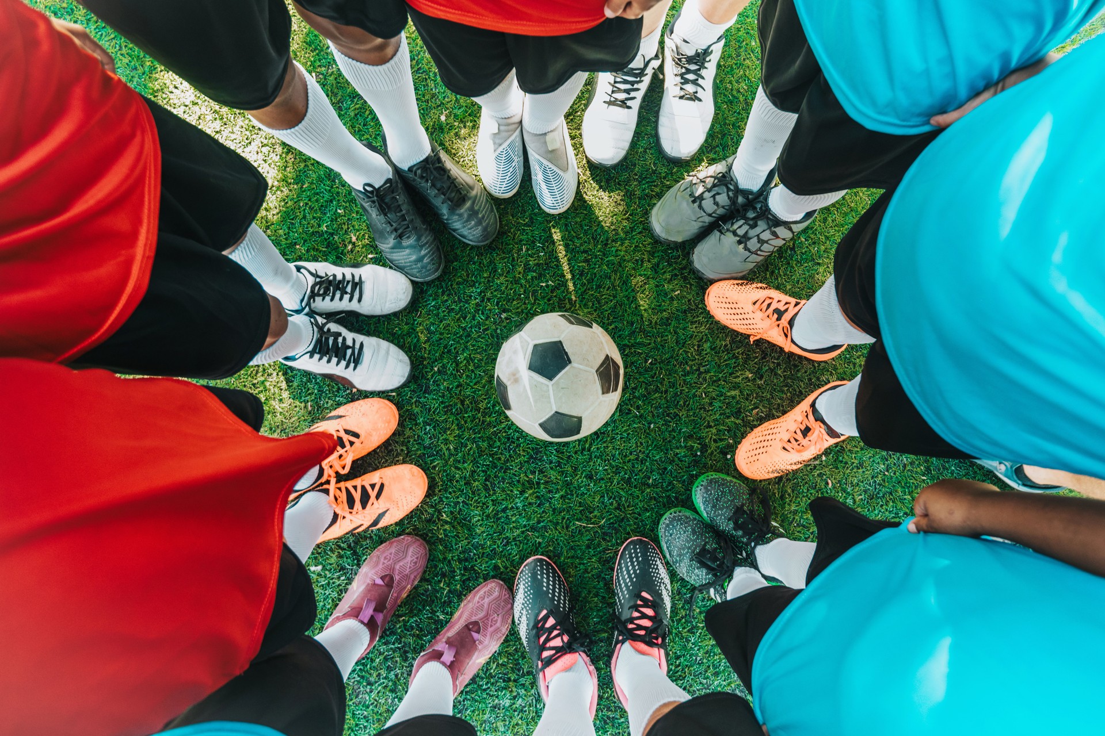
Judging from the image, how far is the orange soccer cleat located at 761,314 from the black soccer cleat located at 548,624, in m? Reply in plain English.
Straight-line distance, the orange soccer cleat located at 761,314 to the black soccer cleat located at 548,624: 0.619 meters.
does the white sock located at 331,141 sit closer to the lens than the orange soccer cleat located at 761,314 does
Yep
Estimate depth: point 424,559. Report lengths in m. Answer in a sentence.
Point 424,559 sits 0.977 meters from the camera.
